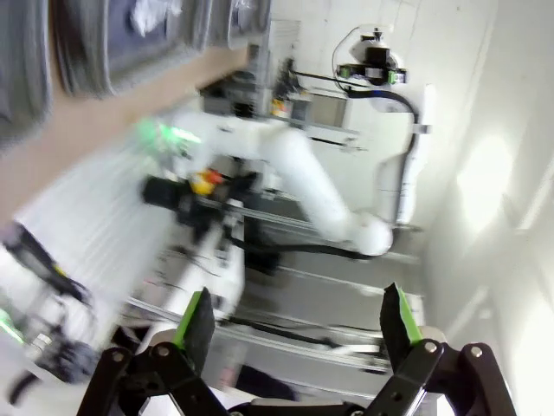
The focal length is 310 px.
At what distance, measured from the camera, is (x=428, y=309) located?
10.420 feet

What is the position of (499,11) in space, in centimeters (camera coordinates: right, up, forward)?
(226.7, 207.7, 215.3)

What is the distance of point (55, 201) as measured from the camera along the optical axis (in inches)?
19.23

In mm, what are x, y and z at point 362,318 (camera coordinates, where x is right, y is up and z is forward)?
(818, -1047, 2938)

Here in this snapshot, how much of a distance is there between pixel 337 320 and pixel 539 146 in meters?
2.358

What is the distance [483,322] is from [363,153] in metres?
2.337

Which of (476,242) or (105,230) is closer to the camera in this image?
(105,230)

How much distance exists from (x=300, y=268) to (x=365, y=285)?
73.9 centimetres

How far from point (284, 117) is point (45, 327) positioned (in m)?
1.922

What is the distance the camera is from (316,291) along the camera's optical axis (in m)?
3.172

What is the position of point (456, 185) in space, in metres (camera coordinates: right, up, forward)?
(1.980, 0.316, 3.133)

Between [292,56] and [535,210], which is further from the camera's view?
[292,56]

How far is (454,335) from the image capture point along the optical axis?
2.404 m

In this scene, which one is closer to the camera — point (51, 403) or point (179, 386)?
point (179, 386)

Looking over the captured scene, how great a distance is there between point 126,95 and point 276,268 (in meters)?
2.586

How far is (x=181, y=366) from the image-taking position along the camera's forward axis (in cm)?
8.7

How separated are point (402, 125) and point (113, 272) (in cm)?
336.3

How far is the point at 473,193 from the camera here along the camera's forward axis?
104.42 inches

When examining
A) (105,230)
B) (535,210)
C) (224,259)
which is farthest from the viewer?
(535,210)

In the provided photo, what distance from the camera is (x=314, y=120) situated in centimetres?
284.5

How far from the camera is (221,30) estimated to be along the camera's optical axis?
55.8 centimetres

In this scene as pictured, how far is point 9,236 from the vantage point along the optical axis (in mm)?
366

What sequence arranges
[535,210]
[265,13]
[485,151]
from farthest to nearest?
[485,151] → [535,210] → [265,13]
